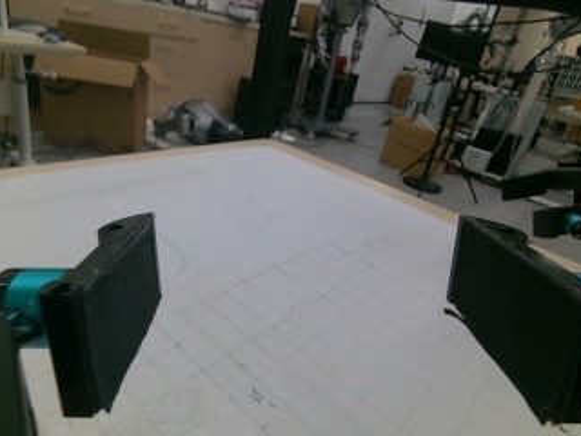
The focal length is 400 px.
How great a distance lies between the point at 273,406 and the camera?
21.0cm

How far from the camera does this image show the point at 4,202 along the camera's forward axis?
0.33m

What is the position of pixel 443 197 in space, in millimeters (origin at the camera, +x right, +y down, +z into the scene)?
(1012, -139, 2681)

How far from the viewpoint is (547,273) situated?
0.235ft

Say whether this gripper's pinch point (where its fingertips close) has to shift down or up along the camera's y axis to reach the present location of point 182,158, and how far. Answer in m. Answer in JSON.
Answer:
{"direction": "up", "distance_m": 0.087}

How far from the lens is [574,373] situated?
0.212ft

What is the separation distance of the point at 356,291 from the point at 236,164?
291 millimetres

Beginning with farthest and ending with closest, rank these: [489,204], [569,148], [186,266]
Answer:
[569,148], [489,204], [186,266]

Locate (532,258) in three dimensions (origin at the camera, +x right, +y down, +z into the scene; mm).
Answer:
(45, 8, 77)

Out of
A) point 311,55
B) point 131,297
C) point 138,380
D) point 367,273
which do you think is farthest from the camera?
point 311,55

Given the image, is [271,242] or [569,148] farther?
[569,148]

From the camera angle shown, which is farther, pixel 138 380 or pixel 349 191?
pixel 349 191

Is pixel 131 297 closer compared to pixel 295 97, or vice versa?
pixel 131 297

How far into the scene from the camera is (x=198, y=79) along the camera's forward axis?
9.630 feet

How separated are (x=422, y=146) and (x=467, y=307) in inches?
116.14

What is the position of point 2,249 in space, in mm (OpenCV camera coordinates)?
(-212, 23, 275)

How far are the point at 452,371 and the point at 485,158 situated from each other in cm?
329.9

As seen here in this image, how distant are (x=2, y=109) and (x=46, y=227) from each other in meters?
1.79

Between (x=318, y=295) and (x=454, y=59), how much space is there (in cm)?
328.2

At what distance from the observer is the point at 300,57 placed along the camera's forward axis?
11.627 feet

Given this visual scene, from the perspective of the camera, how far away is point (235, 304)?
278 millimetres

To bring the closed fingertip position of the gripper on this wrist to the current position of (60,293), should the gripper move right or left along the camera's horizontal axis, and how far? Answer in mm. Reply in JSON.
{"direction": "left", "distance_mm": 39}

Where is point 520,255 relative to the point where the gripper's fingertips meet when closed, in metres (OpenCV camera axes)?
(0.042, 0.000, -0.036)

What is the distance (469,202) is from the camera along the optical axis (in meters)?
2.68

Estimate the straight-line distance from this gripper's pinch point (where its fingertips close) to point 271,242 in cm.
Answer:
25.7

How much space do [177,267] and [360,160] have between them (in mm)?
2835

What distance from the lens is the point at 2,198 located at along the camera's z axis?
338 mm
